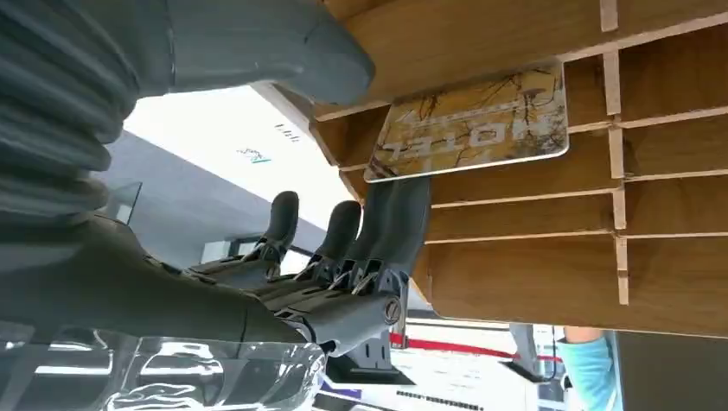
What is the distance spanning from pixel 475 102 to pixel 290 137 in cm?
18.1

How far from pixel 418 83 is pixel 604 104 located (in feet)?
0.195

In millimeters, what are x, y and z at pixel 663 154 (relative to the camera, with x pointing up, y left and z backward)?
(17, -100, -124)

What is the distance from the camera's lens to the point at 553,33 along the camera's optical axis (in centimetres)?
10.7

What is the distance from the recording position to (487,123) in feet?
0.339

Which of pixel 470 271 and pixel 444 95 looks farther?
pixel 470 271

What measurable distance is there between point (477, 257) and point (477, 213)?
0.054m

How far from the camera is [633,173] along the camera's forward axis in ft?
0.414

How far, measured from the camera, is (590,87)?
4.81 inches

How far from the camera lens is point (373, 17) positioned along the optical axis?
0.150m

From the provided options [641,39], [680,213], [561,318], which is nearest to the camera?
[641,39]

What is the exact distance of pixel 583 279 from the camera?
189 millimetres

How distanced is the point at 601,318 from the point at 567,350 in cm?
72.4

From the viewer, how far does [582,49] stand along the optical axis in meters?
0.101

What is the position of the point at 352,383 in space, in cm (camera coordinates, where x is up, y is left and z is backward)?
(-61.2, 4.0, -127.2)

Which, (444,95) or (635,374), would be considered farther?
(635,374)

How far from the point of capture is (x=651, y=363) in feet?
0.788

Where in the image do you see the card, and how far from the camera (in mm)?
(471, 123), 107 mm
